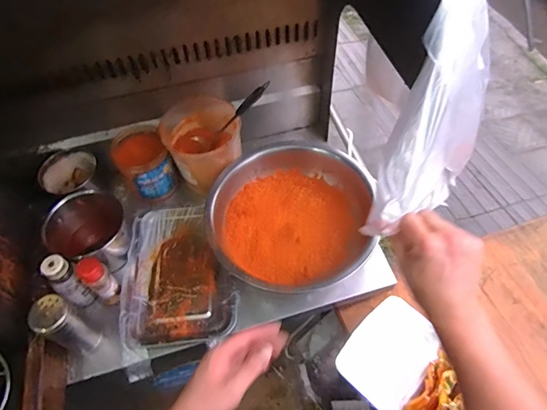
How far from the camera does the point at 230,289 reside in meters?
0.801

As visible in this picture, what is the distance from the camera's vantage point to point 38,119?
33.37 inches

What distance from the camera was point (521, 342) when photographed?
0.782 m

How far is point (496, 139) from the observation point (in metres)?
2.306

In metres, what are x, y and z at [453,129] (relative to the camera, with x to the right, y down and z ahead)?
(0.216, -0.091, 0.479)

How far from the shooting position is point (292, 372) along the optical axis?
1419 mm

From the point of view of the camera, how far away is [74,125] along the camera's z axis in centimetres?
88.4

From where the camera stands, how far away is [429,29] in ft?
1.432

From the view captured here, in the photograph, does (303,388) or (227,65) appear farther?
(303,388)

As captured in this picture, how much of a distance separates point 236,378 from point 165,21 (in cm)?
61.1

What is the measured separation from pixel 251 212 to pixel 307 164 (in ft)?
0.568

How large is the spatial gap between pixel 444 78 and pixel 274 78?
53.6 centimetres

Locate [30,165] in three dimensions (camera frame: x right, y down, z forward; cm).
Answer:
(-54.4, -9.0, 91.9)

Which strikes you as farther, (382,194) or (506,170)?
(506,170)

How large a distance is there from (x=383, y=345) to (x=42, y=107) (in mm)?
812

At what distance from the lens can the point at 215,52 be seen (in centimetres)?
82.3

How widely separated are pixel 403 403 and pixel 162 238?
57.6 centimetres

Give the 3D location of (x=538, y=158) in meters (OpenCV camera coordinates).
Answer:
(1.447, -0.251, 2.174)

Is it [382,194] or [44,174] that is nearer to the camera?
[382,194]

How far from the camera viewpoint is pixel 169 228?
908mm

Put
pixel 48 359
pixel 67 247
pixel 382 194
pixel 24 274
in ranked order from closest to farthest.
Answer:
pixel 382 194, pixel 48 359, pixel 24 274, pixel 67 247

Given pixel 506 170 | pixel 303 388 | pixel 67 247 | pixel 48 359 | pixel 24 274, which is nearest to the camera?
pixel 48 359

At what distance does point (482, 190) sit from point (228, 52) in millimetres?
1723
